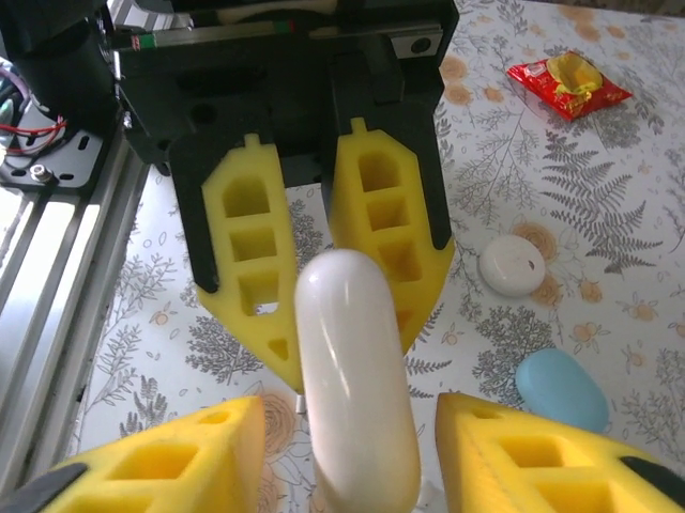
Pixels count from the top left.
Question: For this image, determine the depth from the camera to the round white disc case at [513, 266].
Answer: Roughly 310 mm.

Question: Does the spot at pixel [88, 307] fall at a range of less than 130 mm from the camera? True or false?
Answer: False

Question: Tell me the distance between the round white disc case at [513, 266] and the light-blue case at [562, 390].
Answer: Best guess: 91 mm.

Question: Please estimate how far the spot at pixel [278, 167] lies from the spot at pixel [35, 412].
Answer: Roughly 255 mm in a straight line.

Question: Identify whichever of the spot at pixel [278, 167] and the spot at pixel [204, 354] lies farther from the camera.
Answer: The more distant is the spot at pixel [204, 354].

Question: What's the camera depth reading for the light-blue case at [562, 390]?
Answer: The depth is 265 mm.

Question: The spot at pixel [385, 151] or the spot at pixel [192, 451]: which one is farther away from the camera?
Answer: The spot at pixel [385, 151] is more distant.

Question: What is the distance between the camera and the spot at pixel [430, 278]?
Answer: 109 mm from the camera.

